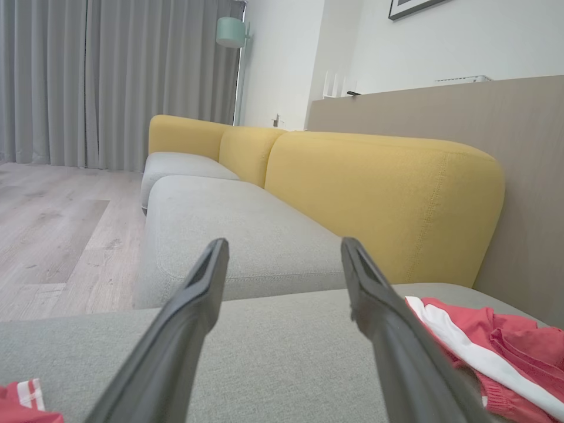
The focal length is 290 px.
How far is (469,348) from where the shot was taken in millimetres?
305

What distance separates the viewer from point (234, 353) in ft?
0.974

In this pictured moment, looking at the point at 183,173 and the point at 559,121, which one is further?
the point at 183,173

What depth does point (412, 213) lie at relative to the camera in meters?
0.724

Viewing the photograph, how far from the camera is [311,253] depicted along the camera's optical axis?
692mm

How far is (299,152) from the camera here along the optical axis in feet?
4.311

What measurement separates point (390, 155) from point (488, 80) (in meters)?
0.426

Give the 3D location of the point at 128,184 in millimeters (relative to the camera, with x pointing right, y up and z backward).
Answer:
(-1343, 234, -2525)

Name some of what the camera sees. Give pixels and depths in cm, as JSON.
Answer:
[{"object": "yellow backrest", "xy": [376, 200], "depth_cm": 83.4}, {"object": "curtains", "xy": [54, 76], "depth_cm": 270.5}]

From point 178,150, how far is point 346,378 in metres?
2.610

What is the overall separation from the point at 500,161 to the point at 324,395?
894mm

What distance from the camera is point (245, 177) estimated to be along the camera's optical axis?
188.8 centimetres

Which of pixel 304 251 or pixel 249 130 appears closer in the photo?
pixel 304 251

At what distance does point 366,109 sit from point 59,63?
298.1cm

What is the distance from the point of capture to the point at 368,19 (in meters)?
1.774

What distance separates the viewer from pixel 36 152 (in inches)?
108.96

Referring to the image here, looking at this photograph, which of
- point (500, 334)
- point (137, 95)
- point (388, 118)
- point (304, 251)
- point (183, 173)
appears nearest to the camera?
point (500, 334)

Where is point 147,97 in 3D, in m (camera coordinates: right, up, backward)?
(-1.431, 1.214, -3.082)
